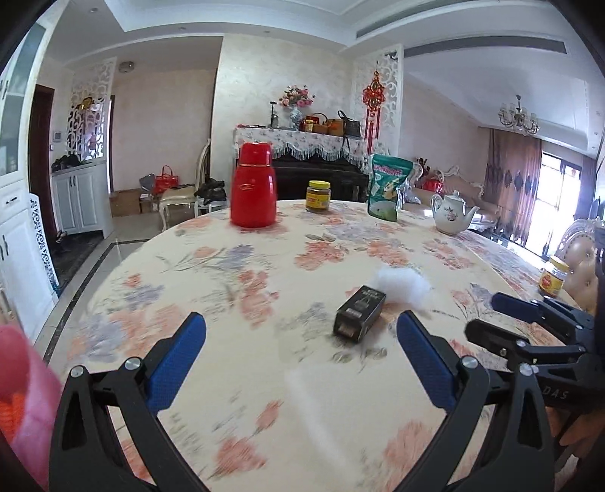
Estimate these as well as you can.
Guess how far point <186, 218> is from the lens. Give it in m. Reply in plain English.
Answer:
Looks like 2.82 m.
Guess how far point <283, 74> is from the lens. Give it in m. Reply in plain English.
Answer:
Looks like 2.28 m.
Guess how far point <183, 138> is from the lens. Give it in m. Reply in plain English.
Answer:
Looks like 3.17 m.
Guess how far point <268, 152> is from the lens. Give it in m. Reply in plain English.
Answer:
Looks like 0.61 m.
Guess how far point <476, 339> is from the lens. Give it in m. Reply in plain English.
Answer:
Looks like 0.12 m.
